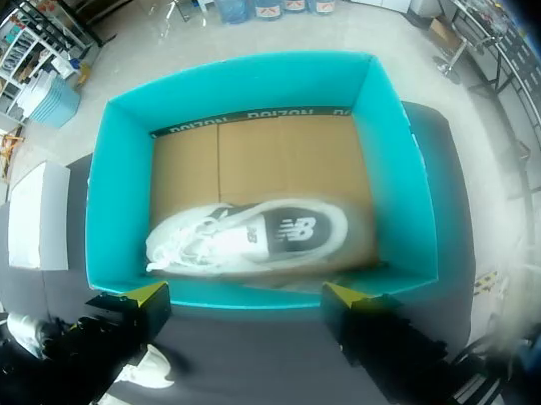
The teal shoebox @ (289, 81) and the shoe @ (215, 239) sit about 24 centimeters from each other.
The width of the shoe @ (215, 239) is 8 centimeters.
